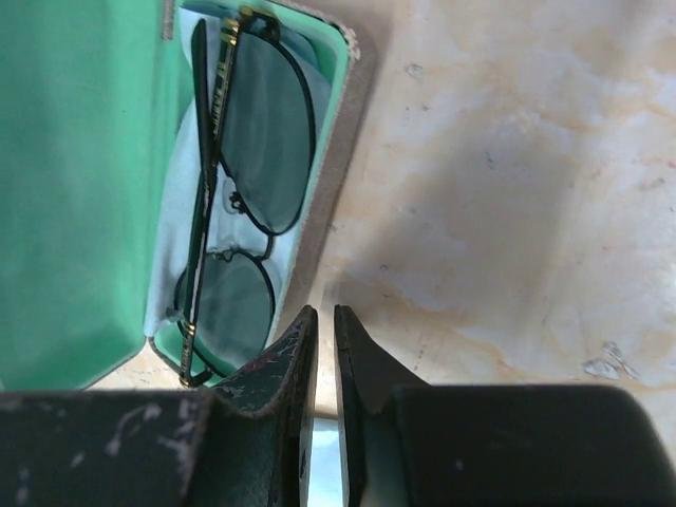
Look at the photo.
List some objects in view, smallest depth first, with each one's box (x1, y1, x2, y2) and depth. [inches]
1. green glasses case: [0, 0, 375, 390]; 4.9 in
2. black sunglasses: [174, 7, 316, 387]; 5.1 in
3. light blue cloth: [144, 4, 331, 336]; 6.0 in

